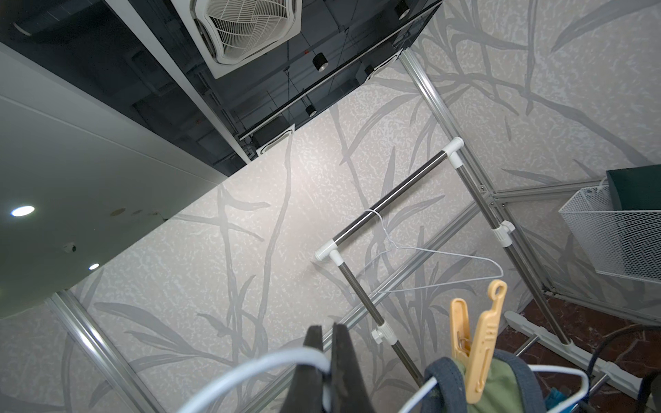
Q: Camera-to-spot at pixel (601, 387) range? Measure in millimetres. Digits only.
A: 536
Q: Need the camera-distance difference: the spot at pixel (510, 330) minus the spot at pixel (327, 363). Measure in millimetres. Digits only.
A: 716
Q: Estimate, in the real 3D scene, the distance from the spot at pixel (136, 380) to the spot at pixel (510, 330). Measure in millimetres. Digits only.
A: 1149
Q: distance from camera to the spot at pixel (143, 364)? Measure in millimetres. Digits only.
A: 636
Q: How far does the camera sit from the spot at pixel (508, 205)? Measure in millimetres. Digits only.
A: 825
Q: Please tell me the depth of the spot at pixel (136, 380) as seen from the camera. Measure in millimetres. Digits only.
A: 621
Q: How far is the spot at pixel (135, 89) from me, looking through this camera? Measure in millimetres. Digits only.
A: 2153
